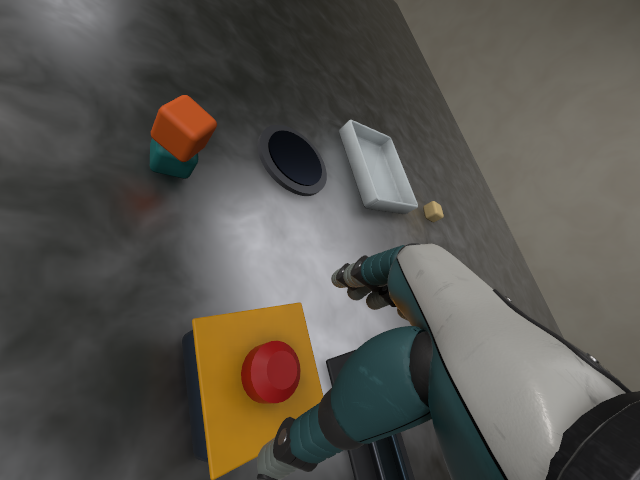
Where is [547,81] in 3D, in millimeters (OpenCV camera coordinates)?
(2286, -1592, 2945)

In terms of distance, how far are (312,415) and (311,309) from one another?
24.5 cm

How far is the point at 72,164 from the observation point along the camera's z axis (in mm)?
262

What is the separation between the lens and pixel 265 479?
136mm

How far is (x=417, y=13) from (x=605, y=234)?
3.592 m

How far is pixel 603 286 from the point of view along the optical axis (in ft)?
8.569

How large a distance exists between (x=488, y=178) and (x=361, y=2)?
2.853 m

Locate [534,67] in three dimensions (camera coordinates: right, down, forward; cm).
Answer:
(221.6, -178.2, 302.8)

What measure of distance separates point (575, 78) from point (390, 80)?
3.058 m

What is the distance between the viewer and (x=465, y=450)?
0.065 metres

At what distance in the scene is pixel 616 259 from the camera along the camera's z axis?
8.384ft

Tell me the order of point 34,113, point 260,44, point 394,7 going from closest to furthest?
point 34,113 < point 260,44 < point 394,7

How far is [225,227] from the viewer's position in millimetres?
335

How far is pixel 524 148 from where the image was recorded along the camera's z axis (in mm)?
3077

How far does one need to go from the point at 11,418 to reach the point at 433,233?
0.683 meters

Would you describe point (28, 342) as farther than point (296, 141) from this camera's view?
No

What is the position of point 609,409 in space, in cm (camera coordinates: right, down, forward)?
(5.5, 3.2, 5.5)

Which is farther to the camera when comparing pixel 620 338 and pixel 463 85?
pixel 463 85

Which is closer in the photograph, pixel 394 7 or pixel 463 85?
pixel 394 7

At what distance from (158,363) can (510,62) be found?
420.7cm

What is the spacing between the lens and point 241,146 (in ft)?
1.319

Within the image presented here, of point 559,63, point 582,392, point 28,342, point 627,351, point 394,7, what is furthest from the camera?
point 559,63

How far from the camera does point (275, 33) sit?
0.587 m
